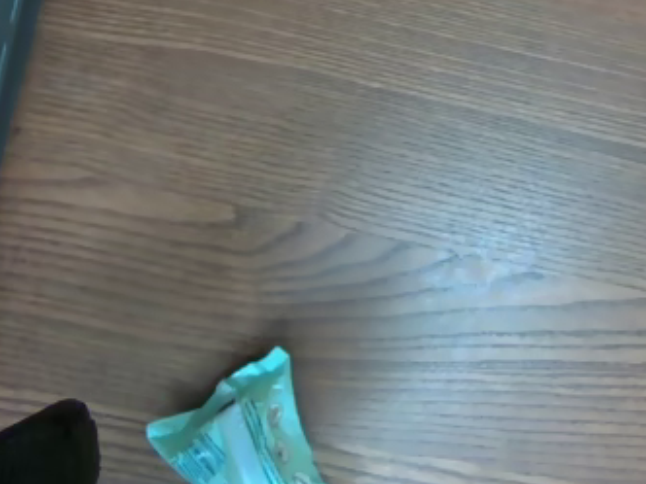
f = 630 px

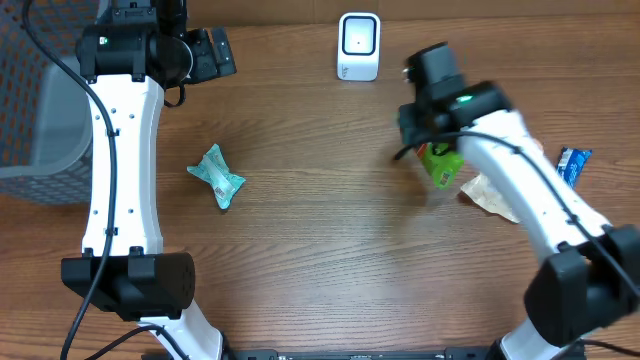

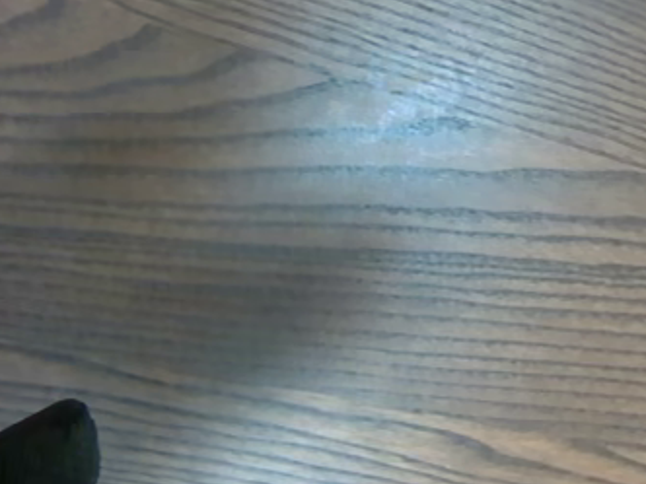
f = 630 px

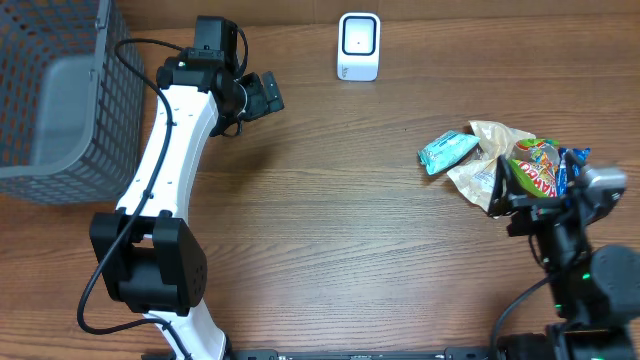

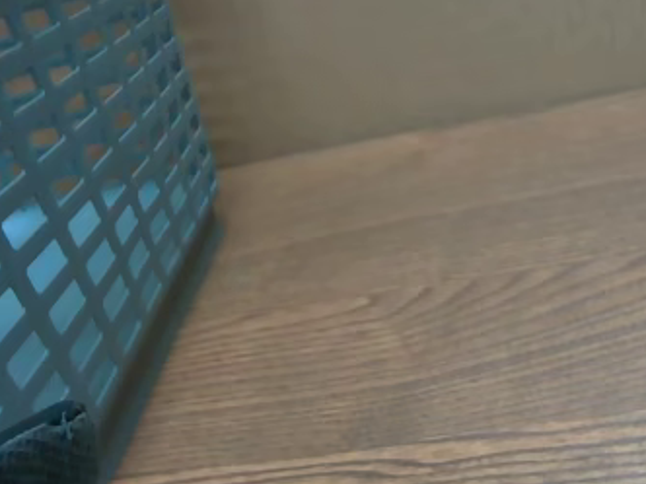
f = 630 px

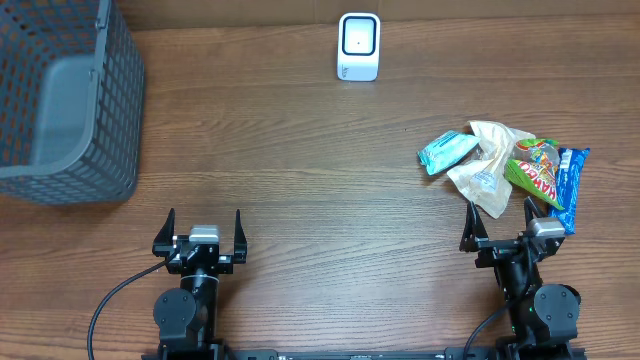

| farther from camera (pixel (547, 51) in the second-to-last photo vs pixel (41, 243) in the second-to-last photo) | pixel (547, 51) in the second-to-last photo |
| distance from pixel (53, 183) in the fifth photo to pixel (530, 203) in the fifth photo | 0.305 metres |
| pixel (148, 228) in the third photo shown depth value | 0.238 metres |
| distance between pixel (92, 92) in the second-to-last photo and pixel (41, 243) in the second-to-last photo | 0.093 metres |
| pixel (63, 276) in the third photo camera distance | 0.238 metres |
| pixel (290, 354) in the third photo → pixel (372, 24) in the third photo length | 0.129 metres |
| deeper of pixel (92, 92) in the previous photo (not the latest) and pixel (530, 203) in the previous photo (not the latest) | pixel (530, 203) in the previous photo (not the latest) |
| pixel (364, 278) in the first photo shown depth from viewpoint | 0.376 metres |
